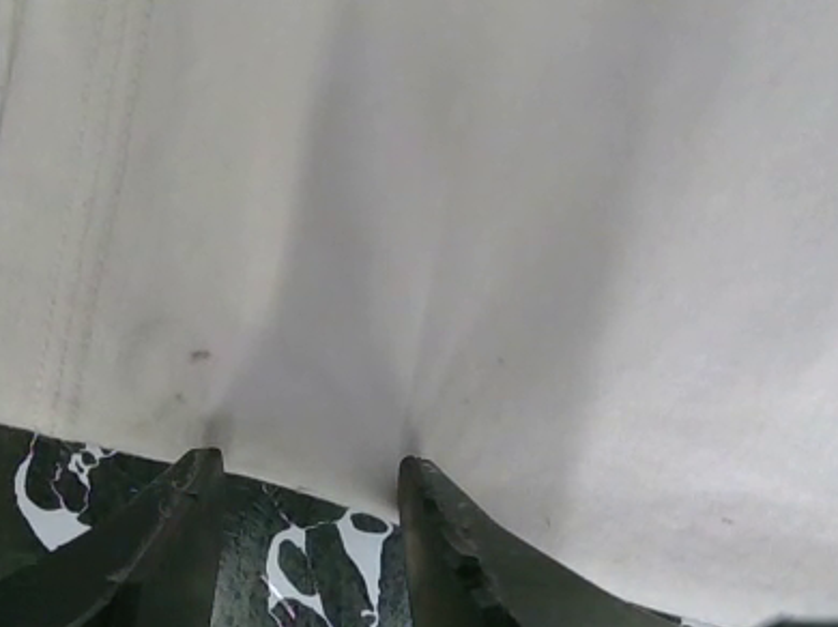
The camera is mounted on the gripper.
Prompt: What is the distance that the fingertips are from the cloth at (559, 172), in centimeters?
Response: roughly 6.6 cm

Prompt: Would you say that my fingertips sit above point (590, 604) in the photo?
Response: yes

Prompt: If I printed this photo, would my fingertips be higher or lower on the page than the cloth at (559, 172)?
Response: lower

